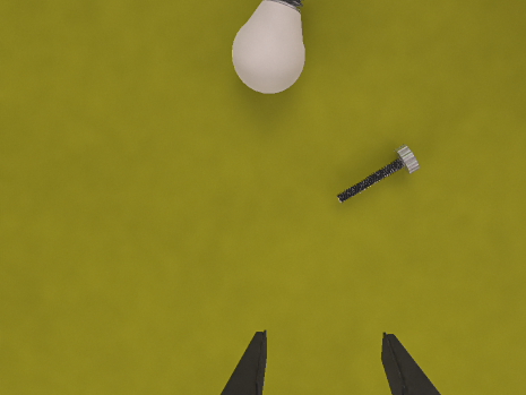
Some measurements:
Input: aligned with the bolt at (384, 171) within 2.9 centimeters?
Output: No.
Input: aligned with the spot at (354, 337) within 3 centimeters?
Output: No.
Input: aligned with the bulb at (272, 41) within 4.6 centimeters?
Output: No.
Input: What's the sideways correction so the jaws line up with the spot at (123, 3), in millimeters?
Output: Maybe 92 millimeters to the left.
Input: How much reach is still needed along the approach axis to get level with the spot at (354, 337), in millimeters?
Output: Still 71 millimeters.
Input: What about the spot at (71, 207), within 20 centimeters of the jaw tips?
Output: Yes.
